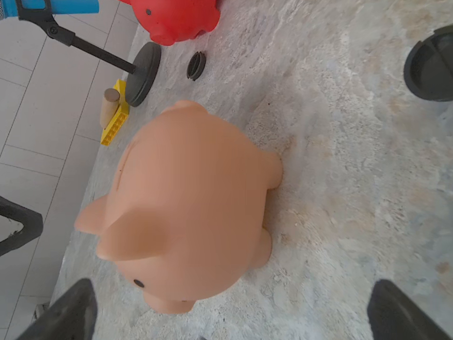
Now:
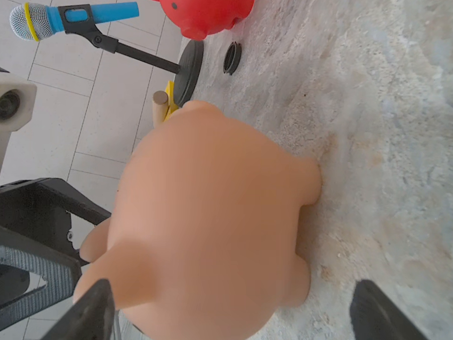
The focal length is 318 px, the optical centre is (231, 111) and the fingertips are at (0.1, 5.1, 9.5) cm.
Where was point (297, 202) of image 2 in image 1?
[266, 186]
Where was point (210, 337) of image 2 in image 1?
[195, 289]
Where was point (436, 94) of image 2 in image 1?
[369, 110]
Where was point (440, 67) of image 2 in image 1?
[372, 92]
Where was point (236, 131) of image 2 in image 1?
[222, 127]
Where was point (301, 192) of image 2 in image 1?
[269, 178]
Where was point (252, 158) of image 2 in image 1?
[239, 147]
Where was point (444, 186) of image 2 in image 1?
[371, 171]
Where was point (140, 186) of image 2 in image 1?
[144, 166]
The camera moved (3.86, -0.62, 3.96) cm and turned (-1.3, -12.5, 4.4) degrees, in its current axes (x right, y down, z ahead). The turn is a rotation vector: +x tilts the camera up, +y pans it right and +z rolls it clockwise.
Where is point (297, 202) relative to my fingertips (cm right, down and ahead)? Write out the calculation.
Same point in image 1: (266, 186)
Lens distortion: small
Without the rotation = (266, 186) rotated by (1.3, 12.5, -4.4) degrees = (344, 176)
Shift in x = 344 - 297 = 47 px
Pixels from centre = 344 - 231 = 113 px
Depth = (focal length × move right - pixels from centre × move ahead) / shift = (318 × 3.86 - 113 × 3.96) / 47 = (1227.48 - 447.48) / 47 = 780 / 47 = 16.6 cm
Right of the camera ≈ 3.5 cm
Down from the camera ≈ 4.4 cm
Offset = (right, down, depth) - fingertips = (3.5, 4.4, 16.6) - (0.1, 5.1, 9.5) = (3.4, -0.7, 7.1) cm
Between the fingers? no
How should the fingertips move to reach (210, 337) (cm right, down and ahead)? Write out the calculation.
Same point in image 1: (195, 289)
Lens distortion: small
Without the rotation = (195, 289) rotated by (1.3, 12.5, -4.4) degrees = (278, 280)
Shift in x = 278 - 210 = 68 px
Pixels from centre = 278 - 231 = 47 px
Depth = (focal length × move right - pixels from centre × move ahead) / shift = (318 × 3.86 - 47 × 3.96) / 68 = (1227.48 - 186.12) / 68 = 1041.36 / 68 = 15.3 cm
Right of the camera ≈ -1.0 cm
Down from the camera ≈ 10.1 cm
Offset = (right, down, depth) - fingertips = (-1.0, 10.1, 15.3) - (0.1, 5.1, 9.5) = (-1.1, 5.0, 5.8) cm
Between the fingers? no
